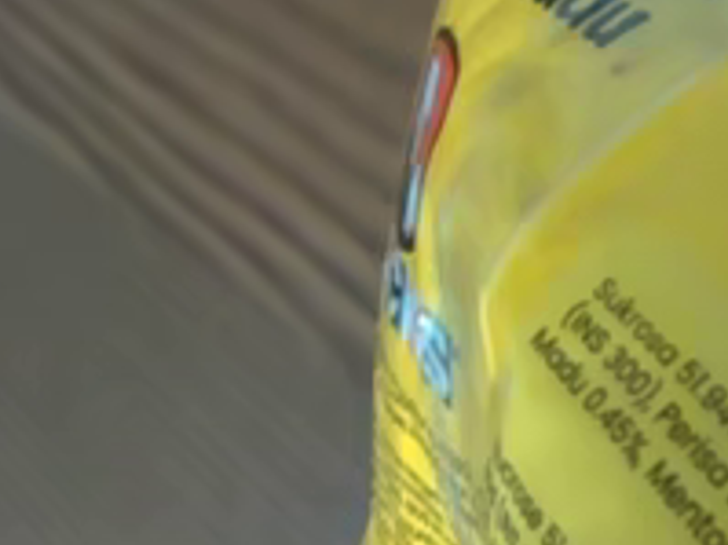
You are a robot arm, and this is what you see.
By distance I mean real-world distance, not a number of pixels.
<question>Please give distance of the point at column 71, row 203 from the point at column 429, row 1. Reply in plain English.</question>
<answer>Straight-line distance, the point at column 71, row 203 to the point at column 429, row 1: 104 millimeters.</answer>
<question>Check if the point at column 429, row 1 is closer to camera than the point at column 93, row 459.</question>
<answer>Yes.</answer>
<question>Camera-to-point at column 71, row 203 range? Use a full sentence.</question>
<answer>The depth at the point at column 71, row 203 is 275 millimeters.</answer>
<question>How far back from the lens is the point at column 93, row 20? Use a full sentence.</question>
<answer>Seen from the camera, the point at column 93, row 20 lies at a depth of 270 millimeters.</answer>
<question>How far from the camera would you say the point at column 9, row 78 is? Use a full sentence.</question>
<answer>The point at column 9, row 78 has a depth from the camera of 291 millimeters.</answer>
